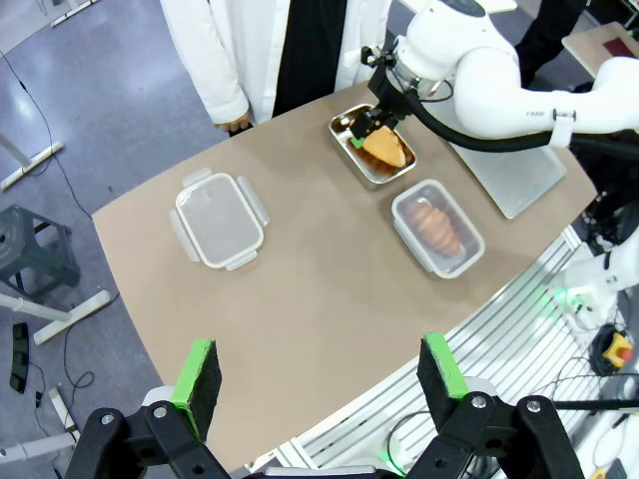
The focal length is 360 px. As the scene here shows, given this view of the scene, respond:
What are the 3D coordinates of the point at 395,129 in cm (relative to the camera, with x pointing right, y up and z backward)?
(18.1, 27.4, -81.6)

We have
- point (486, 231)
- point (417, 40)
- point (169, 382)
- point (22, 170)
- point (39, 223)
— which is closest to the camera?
point (417, 40)

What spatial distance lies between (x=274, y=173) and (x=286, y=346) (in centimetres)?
35.4

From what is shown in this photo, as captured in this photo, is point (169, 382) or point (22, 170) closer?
point (169, 382)

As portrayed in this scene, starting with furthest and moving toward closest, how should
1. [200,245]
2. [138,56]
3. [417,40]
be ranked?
[138,56], [200,245], [417,40]

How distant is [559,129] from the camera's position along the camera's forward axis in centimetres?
37.8

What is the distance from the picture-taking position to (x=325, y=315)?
0.665 m

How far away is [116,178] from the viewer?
162.9 cm

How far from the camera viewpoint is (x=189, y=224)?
692mm

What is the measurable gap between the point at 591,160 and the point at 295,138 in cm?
214.6

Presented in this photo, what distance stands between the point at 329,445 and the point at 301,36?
0.870 m

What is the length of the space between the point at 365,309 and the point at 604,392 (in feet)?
2.821

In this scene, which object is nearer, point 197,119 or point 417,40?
point 417,40

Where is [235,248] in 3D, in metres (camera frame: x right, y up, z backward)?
(-0.162, -0.008, -0.686)

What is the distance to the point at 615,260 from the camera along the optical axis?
69.6 cm

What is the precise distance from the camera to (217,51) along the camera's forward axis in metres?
0.621

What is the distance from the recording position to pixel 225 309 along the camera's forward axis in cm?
65.1

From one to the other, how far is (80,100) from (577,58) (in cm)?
275.5

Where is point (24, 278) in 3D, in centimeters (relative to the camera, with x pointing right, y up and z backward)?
(-149.0, -17.1, -139.5)

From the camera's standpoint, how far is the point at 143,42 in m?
1.942

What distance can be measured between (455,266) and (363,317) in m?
0.212

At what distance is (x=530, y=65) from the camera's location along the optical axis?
1.740 m

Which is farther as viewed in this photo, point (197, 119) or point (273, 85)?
point (197, 119)
